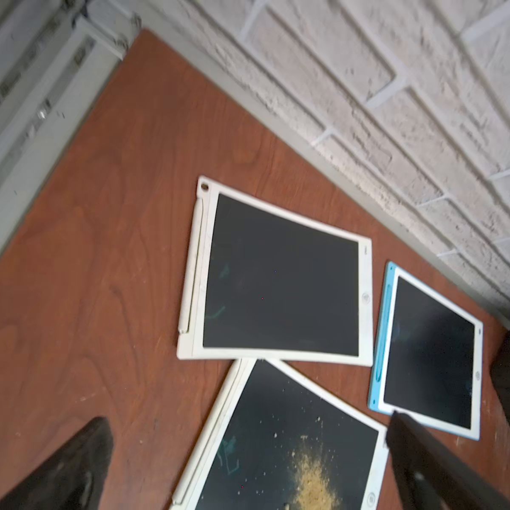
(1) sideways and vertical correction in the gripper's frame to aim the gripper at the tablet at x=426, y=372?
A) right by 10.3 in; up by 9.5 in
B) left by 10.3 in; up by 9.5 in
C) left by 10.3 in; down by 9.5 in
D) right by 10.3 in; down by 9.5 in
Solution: D
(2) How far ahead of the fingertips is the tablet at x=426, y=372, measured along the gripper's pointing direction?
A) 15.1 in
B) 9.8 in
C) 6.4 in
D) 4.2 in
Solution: B
